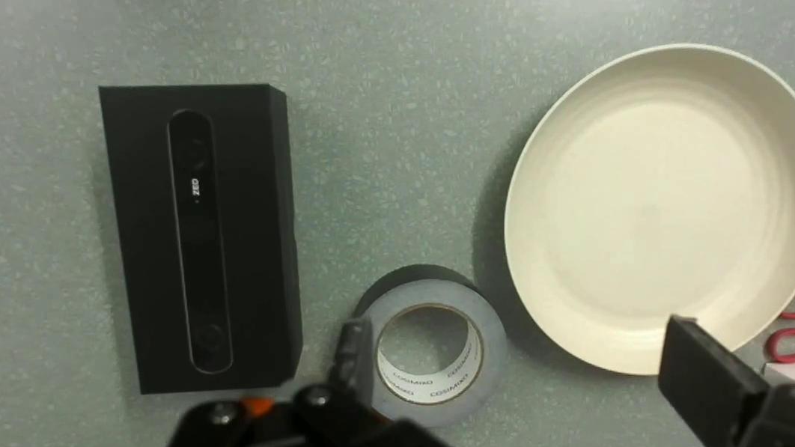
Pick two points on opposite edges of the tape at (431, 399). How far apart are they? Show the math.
True span: about 12.4 cm
Edges: (418, 264), (449, 423)
Span in pixels = sqrt((449 - 418)^2 + (423 - 264)^2) = 162 px
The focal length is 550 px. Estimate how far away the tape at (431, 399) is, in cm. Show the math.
Distance from the camera = focal length * true span / span in pixels = 550 * 12.4 / 162 = 42.1 cm
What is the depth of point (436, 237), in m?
0.45
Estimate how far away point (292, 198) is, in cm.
42.5
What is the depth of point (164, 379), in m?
0.38
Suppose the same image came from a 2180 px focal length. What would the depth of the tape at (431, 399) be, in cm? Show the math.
Distance from the camera = focal length * true span / span in pixels = 2180 * 12.4 / 162 = 166.9 cm
